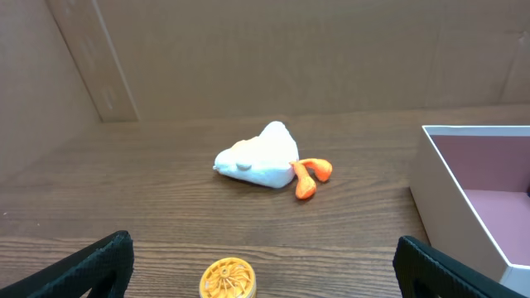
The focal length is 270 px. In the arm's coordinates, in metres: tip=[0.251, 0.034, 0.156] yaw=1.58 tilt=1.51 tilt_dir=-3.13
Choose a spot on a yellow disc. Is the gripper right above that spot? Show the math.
Yellow disc: at (228, 276)
Going straight down, the gripper lands: below the picture
Gap right in the picture ≈ -0.046 m
Gap up in the picture ≈ 0.089 m
Picture right, in the arm's axes = (cos(yaw), sin(yaw)) = (cos(1.58), sin(1.58)) = (-0.009, 1.000)
Picture up, in the arm's axes = (-sin(yaw), cos(yaw)) = (-1.000, -0.009)
Move = gap right * picture right + gap up * picture up = -0.046 * (-0.009, 1.000) + 0.089 * (-1.000, -0.009) = (-0.089, -0.047) m
New position = tip + move = (0.251, 0.034) + (-0.089, -0.047) = (0.162, -0.013) m
Distance to move = sqrt((-0.089)^2 + (-0.047)^2) = 0.101 m
Lined up (within 0.02 m)? 0.101 >= 0.02, so no
